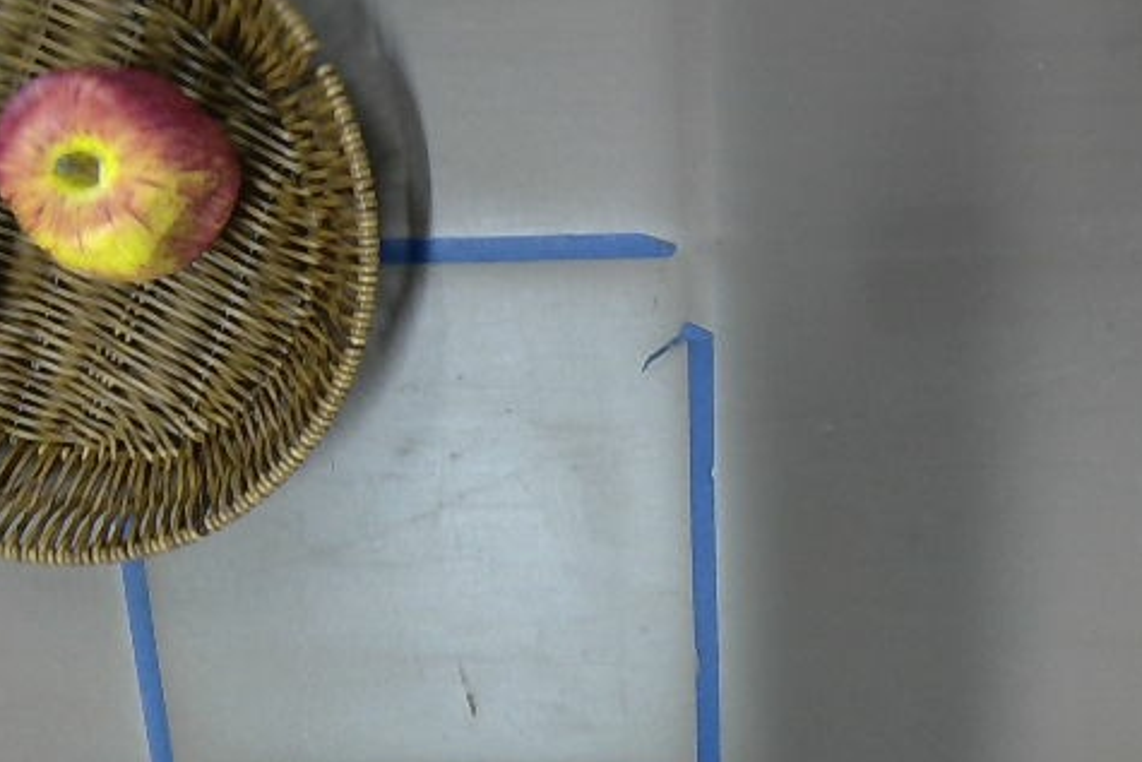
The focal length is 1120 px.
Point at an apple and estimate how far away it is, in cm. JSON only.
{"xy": [111, 167], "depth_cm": 38.1}
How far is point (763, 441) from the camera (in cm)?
45.8
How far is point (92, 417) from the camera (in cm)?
44.9
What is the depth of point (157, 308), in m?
0.437
